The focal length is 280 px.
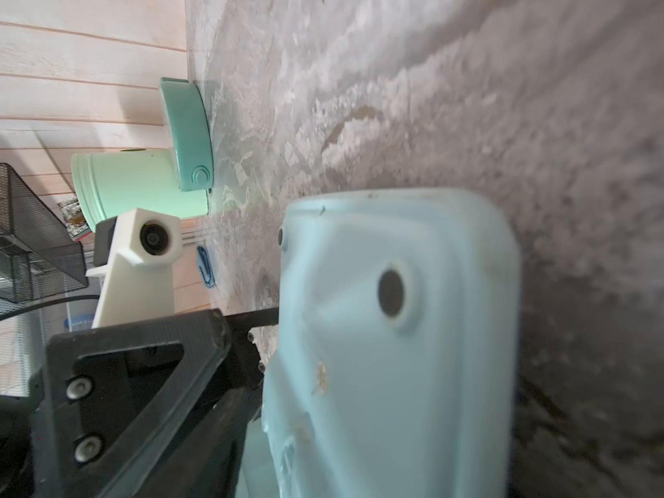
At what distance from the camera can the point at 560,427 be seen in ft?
0.195

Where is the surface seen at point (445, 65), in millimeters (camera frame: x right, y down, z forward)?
(27, -40, 65)

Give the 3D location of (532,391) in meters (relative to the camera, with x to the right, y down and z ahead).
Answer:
(0.045, 0.030, 0.063)

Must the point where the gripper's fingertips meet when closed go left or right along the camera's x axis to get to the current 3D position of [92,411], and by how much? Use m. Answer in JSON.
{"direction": "left", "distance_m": 0.093}

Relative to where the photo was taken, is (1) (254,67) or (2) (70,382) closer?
(2) (70,382)

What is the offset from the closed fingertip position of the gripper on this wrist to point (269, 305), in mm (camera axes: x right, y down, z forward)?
(-56, -2, 153)

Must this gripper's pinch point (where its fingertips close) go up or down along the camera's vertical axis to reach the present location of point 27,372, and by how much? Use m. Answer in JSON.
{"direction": "down", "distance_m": 0.202}

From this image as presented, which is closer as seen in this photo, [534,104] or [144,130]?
[534,104]

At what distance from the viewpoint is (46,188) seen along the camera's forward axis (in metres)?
0.550

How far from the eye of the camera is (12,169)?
41.6 cm

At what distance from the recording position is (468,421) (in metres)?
0.054

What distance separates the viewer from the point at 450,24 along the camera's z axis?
6.2 centimetres

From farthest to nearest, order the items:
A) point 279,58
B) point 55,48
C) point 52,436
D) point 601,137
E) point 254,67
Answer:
1. point 55,48
2. point 254,67
3. point 279,58
4. point 52,436
5. point 601,137

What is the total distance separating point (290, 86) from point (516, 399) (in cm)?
14.1

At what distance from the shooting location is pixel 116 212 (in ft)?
1.260

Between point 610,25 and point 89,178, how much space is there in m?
0.485

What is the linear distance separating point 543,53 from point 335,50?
0.070 meters

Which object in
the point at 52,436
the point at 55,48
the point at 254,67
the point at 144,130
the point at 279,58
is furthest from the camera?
the point at 144,130

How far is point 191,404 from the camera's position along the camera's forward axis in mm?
106

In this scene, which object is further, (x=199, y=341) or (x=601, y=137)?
(x=199, y=341)

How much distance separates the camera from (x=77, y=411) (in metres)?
0.105

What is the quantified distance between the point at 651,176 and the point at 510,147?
0.021 meters

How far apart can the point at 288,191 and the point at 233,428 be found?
0.365ft

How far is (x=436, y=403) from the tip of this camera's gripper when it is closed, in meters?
0.048

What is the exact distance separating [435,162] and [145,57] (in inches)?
19.36

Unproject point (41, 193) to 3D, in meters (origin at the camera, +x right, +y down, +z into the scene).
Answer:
(-0.590, -0.106, 0.554)

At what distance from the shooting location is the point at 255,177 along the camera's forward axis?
208mm
